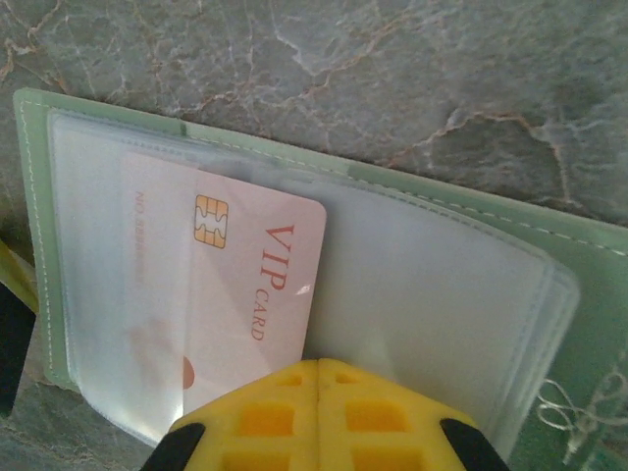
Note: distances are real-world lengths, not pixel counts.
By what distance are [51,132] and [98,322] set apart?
0.062 metres

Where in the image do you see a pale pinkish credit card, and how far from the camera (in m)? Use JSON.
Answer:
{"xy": [244, 264], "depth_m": 0.094}

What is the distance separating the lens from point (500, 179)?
71 millimetres

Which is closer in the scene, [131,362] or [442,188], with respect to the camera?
[442,188]

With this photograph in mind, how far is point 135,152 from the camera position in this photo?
0.103 m

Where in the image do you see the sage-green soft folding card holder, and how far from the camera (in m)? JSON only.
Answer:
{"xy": [593, 295], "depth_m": 0.070}

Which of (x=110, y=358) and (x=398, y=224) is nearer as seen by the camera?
(x=398, y=224)

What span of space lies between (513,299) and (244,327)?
0.206 feet

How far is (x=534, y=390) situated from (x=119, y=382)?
0.123m

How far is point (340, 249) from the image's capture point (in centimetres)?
8.5

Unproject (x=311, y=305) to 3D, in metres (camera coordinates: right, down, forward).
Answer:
(-0.002, 0.017, 0.091)

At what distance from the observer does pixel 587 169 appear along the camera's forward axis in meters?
0.065

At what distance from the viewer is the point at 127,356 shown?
123 mm

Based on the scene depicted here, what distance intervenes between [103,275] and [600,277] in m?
0.129

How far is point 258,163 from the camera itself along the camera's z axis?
0.297 ft

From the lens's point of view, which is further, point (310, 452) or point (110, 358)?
point (110, 358)

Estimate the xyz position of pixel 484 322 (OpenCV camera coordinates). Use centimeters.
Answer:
(3.3, 1.8, 7.6)

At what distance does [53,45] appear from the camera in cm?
11.1

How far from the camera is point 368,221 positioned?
82 mm
